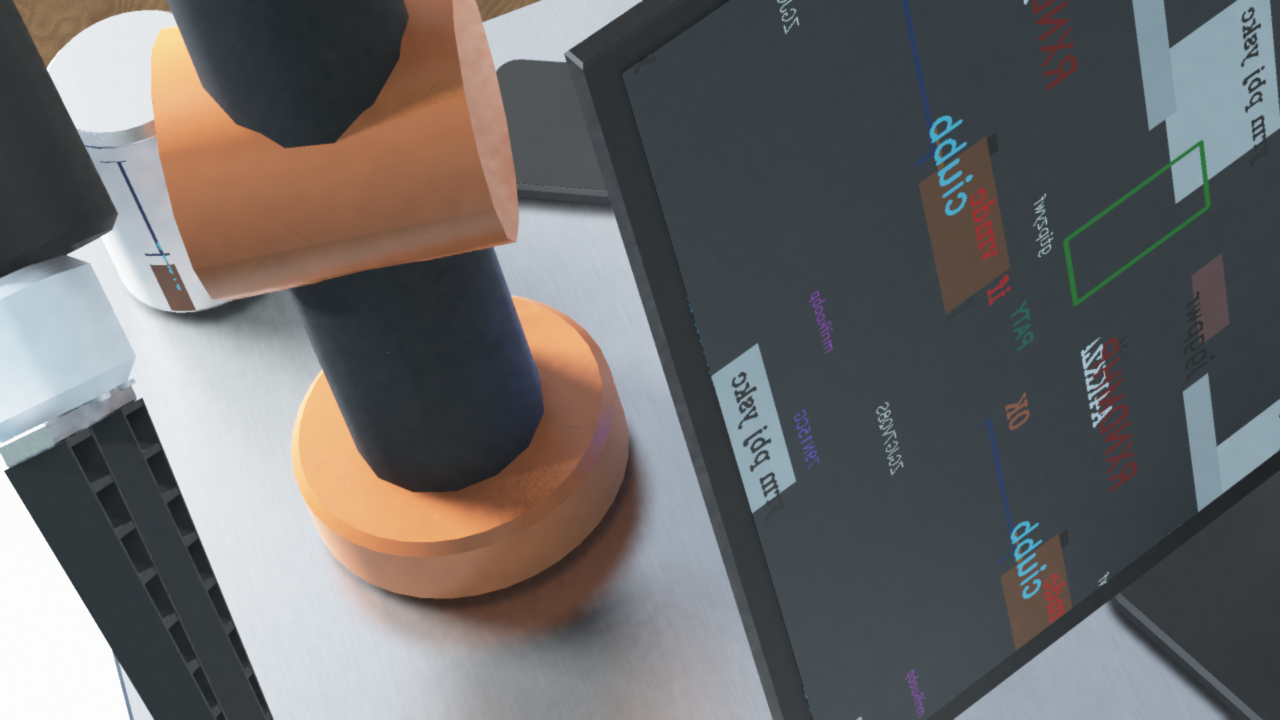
camera depth of the point at (1161, 567):
1.22 m.
range the point at (1188, 395) to the point at (992, 297):
0.12 m.
real distance the point at (1161, 567) to the point at (254, 560):
0.35 m.
the point at (254, 560) depth (from camera):
1.32 m.
the point at (1188, 395) vs the point at (1187, 594) farther:
The point at (1187, 594).
